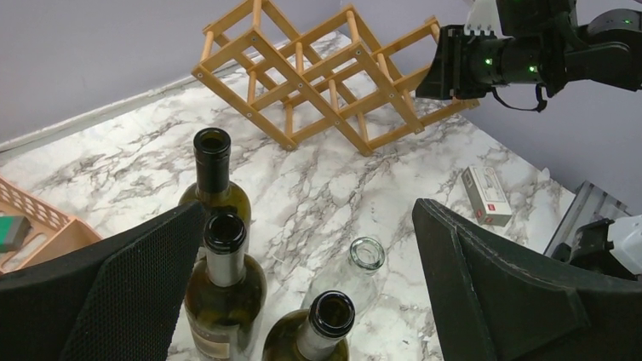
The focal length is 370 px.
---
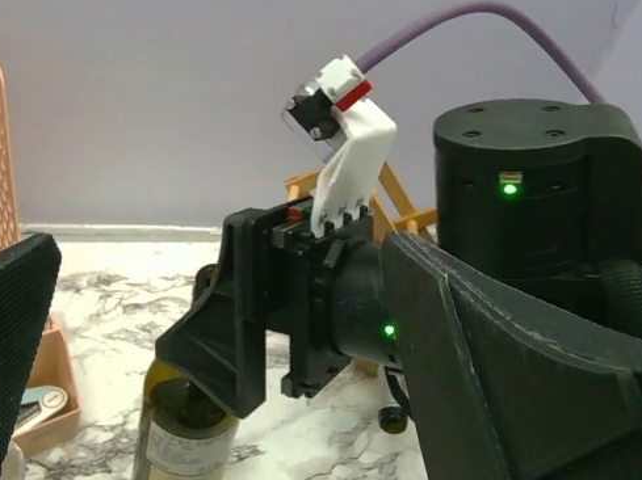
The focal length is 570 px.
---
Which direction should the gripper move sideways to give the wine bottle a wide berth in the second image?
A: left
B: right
B
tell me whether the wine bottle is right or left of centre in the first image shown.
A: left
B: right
A
